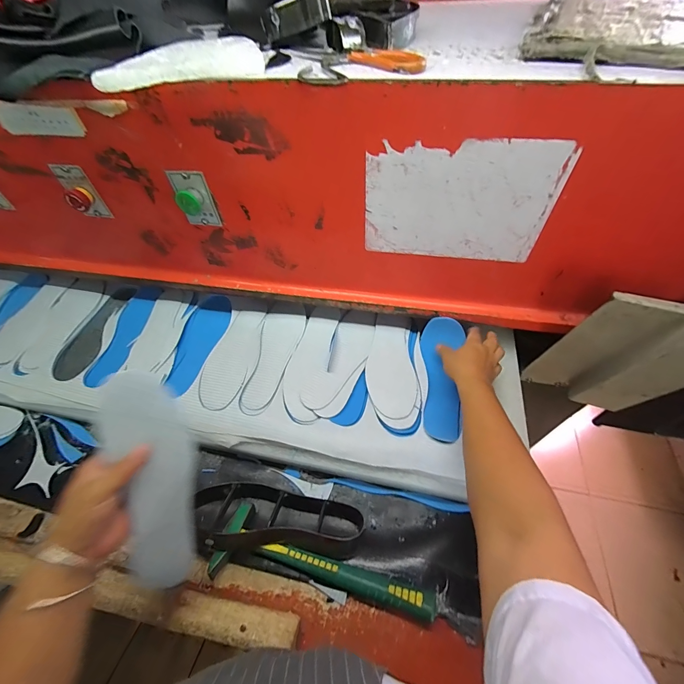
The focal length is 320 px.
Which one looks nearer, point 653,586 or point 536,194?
point 536,194

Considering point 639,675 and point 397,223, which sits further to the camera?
point 397,223

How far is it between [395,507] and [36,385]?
69.7 centimetres

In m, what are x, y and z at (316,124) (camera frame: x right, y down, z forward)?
(-0.032, -0.266, 0.391)

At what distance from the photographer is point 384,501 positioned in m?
0.511

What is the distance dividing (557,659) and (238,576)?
15.57 inches

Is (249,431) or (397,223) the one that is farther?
(249,431)

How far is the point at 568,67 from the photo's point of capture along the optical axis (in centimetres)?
35.5

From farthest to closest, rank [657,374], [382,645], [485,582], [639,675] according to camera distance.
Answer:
[657,374] > [382,645] > [485,582] > [639,675]

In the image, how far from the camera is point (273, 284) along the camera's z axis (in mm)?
625

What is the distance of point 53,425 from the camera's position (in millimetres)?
596

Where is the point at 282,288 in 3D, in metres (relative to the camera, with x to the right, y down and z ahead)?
(-0.116, -0.105, 0.625)

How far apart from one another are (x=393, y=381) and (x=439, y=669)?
0.376 meters

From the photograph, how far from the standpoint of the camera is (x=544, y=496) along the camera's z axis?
32.5cm

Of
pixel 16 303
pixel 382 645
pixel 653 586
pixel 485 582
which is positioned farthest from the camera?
pixel 653 586

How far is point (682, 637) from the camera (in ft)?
3.720

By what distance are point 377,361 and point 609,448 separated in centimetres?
155.8

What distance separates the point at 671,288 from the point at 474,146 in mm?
371

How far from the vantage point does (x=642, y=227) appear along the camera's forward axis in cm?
42.4

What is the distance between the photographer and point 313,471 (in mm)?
528

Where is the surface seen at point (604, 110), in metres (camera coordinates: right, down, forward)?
(0.272, -0.240, 0.331)

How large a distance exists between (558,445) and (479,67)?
1776 millimetres

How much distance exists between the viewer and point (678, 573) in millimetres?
1245
